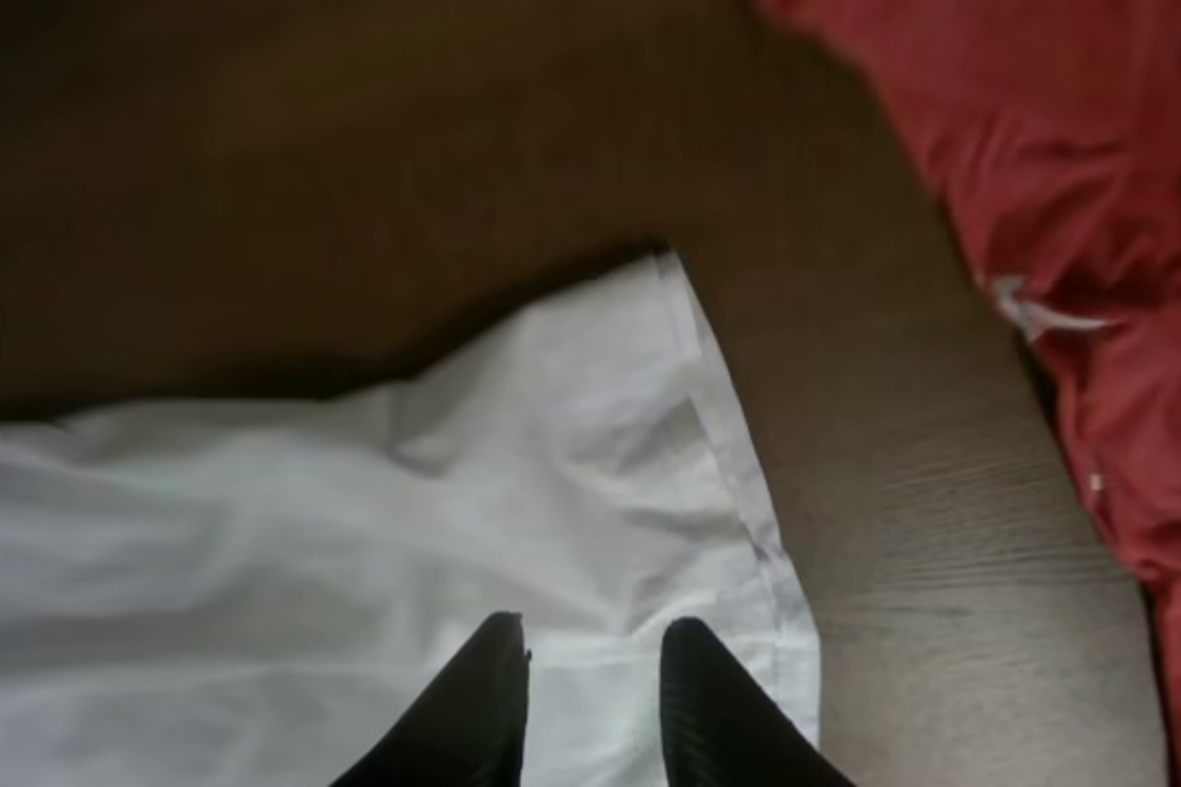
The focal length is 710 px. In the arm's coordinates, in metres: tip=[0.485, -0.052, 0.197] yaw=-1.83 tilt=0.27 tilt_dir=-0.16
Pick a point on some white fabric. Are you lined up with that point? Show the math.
White fabric: at (206, 571)
Going straight down, the gripper lands at: (607, 398)
Gap right in the image ~ -0.175 m
Gap up in the image ~ -0.080 m
Image right, in the arm's axes = (cos(yaw), sin(yaw)) = (cos(-1.83), sin(-1.83)) = (-0.256, -0.967)
Image up, in the arm's axes = (-sin(yaw), cos(yaw)) = (0.967, -0.256)
Move = gap right * image right + gap up * image up = -0.175 * (-0.256, -0.967) + (-0.080) * (0.967, -0.256) = (-0.033, 0.190) m
New position = tip + move = (0.485, -0.052) + (-0.033, 0.190) = (0.452, 0.138) m
Length of the move = sqrt((-0.033)**2 + 0.190**2) = 0.193 m
Lined up (within 0.02 m)? 0.193 >= 0.02, so no
